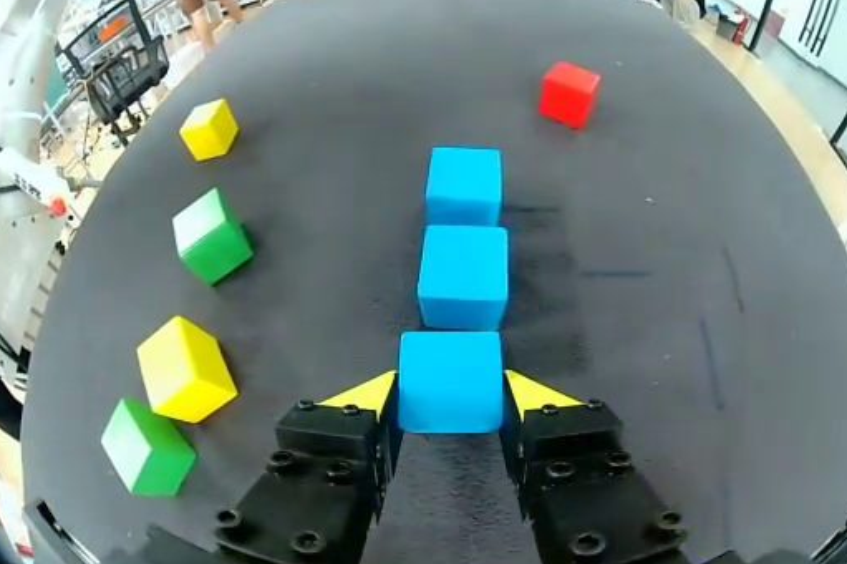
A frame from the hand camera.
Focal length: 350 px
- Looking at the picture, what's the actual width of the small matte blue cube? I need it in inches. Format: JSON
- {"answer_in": 1.1}
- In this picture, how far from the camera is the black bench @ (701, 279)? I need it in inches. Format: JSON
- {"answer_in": 5.9}
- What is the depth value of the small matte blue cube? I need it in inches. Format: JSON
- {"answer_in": 3.7}
